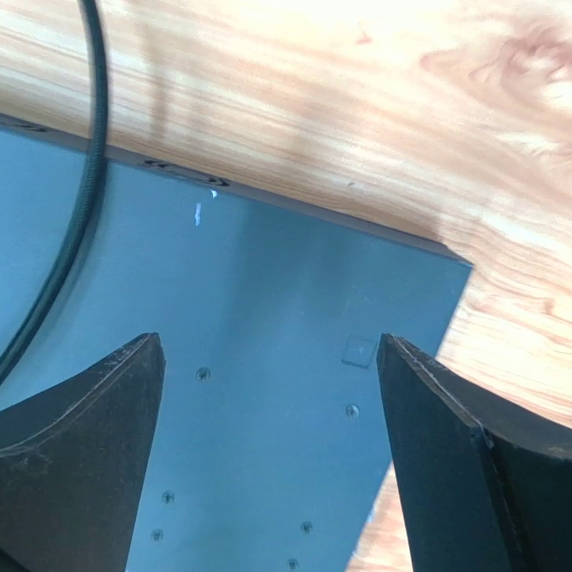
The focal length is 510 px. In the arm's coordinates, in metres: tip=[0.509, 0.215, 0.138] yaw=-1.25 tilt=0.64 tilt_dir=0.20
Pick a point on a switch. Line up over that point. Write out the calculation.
Switch: pixel (246, 286)
Going straight down, the gripper lands at: (256, 285)
Gap right in the image ~ -0.004 m
Gap up in the image ~ -0.001 m
Image right, in the arm's axes = (cos(yaw), sin(yaw)) = (cos(-1.25), sin(-1.25)) = (0.315, -0.949)
Image up, in the arm's axes = (-sin(yaw), cos(yaw)) = (0.949, 0.315)
Move = gap right * image right + gap up * image up = -0.004 * (0.315, -0.949) + (-0.001) * (0.949, 0.315) = (-0.002, 0.003) m
New position = tip + move = (0.509, 0.215) + (-0.002, 0.003) = (0.507, 0.218) m
Distance to move = sqrt((-0.002)**2 + 0.003**2) = 0.004 m
Lined up before moving (within 0.02 m)? 0.004 < 0.02, so yes
